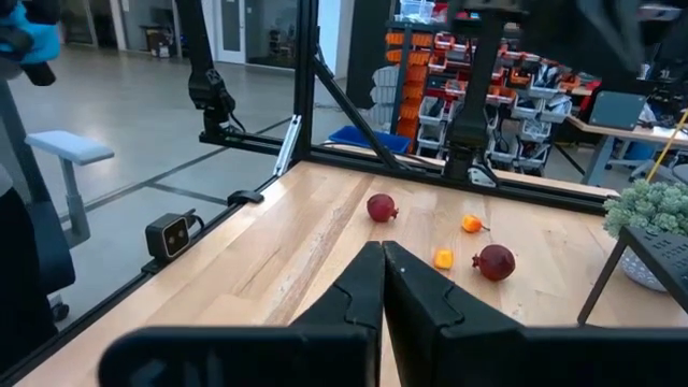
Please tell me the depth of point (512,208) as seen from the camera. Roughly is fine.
Its depth is about 707mm.
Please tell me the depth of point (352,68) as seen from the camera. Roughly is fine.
Its depth is about 4717mm.
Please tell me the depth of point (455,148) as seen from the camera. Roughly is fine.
Its depth is about 752mm.
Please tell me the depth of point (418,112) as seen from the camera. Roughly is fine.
Its depth is about 2762mm.
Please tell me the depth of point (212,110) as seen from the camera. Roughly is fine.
Its depth is about 854mm.
